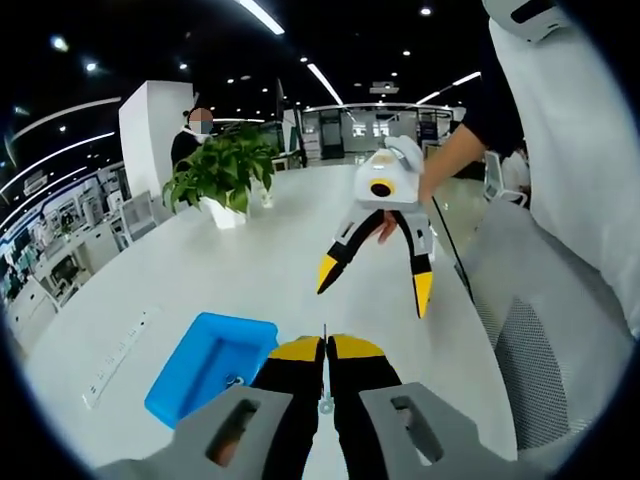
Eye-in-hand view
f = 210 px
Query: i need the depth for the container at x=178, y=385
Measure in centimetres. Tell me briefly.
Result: Along the camera's viewing axis, the container at x=178, y=385 is 16.5 centimeters out.
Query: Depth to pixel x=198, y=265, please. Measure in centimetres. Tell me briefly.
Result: Pixel x=198, y=265 sits 46.3 centimeters from the camera.
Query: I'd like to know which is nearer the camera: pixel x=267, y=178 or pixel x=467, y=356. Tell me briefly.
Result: Checking pixel x=267, y=178 against pixel x=467, y=356, the one with less depth is pixel x=467, y=356.
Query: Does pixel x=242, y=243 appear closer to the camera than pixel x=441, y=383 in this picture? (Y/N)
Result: N
